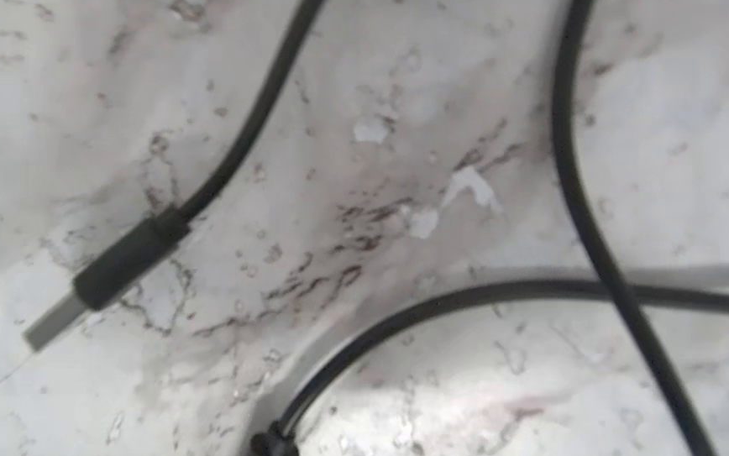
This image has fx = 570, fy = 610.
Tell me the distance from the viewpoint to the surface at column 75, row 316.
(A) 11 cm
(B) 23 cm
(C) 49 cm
A
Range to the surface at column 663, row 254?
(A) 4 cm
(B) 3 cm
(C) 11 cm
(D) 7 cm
C
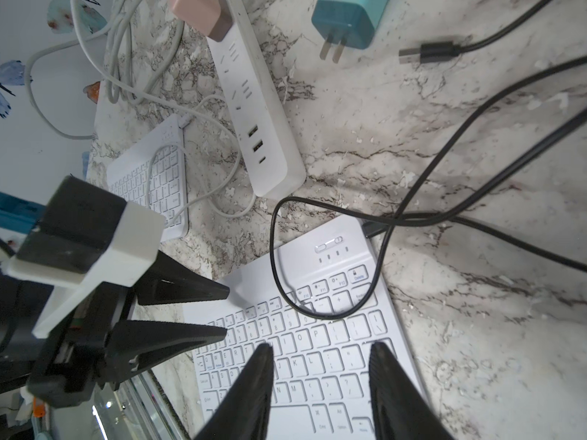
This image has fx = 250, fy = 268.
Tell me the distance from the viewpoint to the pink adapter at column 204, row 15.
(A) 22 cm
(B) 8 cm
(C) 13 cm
A
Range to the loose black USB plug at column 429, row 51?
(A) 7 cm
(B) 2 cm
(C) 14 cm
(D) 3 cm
C
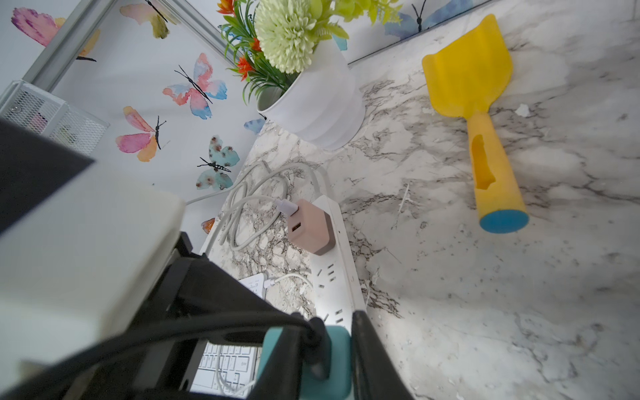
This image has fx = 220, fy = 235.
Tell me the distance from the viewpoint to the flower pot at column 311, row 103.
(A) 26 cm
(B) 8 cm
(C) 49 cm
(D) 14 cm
A
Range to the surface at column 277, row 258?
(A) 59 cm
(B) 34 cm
B
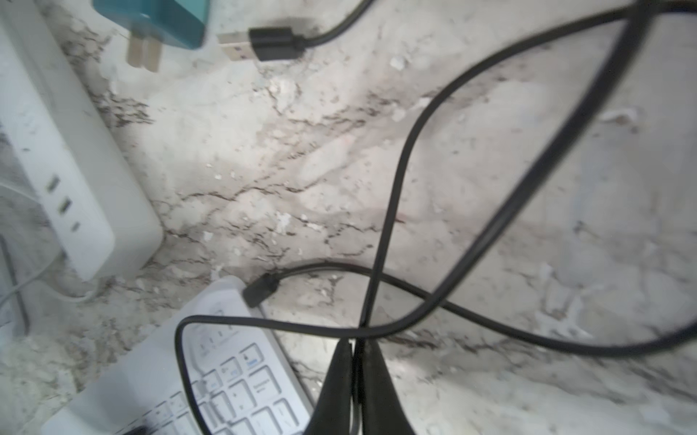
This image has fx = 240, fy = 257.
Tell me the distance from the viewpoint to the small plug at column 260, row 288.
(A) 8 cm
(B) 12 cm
B
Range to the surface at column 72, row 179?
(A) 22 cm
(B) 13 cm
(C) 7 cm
B
